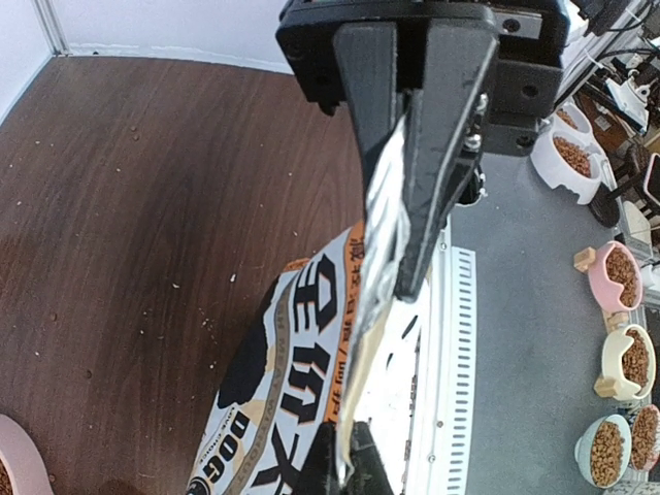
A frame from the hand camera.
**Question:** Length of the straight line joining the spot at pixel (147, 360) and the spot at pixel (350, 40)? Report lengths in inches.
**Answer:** About 14.5 inches, straight-line.

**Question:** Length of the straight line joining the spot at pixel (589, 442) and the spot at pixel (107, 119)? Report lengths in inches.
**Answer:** About 33.5 inches, straight-line.

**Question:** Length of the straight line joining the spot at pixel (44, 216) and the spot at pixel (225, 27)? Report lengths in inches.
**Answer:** About 16.9 inches, straight-line.

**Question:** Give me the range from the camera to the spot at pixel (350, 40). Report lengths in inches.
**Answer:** Looks like 3.5 inches.

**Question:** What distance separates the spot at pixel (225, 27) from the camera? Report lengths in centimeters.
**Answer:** I'd say 49.9 centimeters.

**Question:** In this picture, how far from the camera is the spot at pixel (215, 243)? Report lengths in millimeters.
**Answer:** Close to 398 millimeters.

